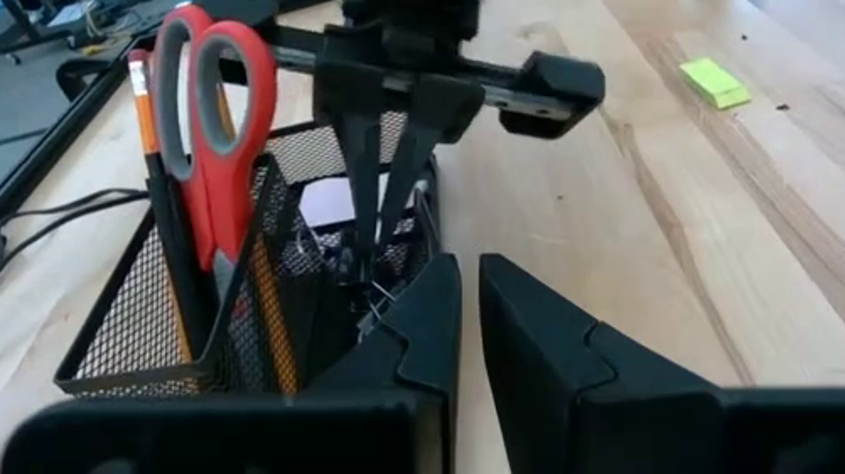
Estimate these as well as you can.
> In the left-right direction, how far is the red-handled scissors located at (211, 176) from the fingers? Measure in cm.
8.0 left
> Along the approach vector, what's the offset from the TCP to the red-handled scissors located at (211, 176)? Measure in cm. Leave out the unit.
8.2
